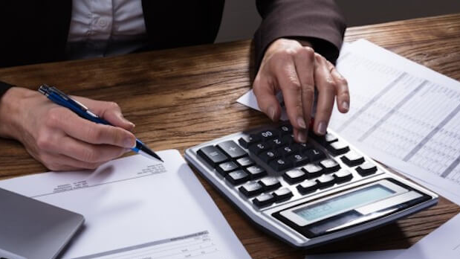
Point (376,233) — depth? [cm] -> About 90.5 centimetres.
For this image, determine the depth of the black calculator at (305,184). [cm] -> About 91.5 centimetres.
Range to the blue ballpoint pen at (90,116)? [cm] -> About 95.2 centimetres.
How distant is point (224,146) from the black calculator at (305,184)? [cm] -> About 7.9 centimetres.
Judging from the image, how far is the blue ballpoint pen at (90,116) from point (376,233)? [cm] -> About 24.8 centimetres.
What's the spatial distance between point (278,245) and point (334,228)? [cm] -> About 4.7 centimetres.
